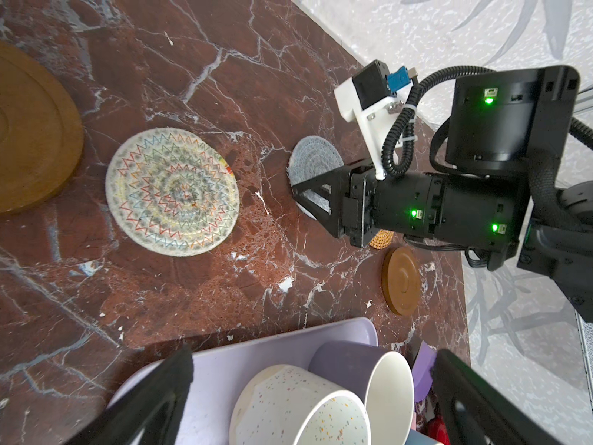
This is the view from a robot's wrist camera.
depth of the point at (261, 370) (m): 0.255
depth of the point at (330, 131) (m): 0.371
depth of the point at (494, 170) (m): 0.167
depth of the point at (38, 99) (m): 0.177
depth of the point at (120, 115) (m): 0.213
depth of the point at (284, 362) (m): 0.271
